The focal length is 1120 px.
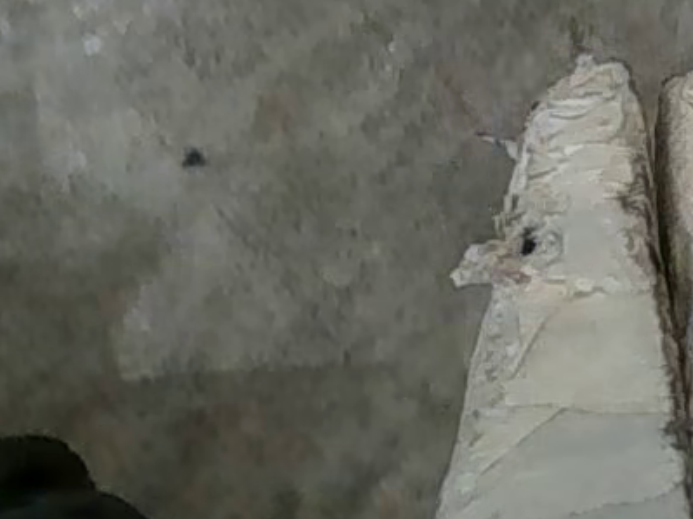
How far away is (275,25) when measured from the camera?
2.023 ft

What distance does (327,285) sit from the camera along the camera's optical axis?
60.7 cm

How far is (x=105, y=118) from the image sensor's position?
64.3 centimetres

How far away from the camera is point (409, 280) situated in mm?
594

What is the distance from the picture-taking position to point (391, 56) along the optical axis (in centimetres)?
59.8

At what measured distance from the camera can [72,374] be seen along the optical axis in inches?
25.45

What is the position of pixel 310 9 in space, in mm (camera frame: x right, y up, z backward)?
(-18, 136, -611)

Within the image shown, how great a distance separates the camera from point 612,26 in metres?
0.565

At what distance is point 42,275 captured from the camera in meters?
0.652

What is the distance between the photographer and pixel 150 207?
63.5 centimetres

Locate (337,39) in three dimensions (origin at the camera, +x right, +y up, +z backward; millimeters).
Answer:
(-3, 119, -607)
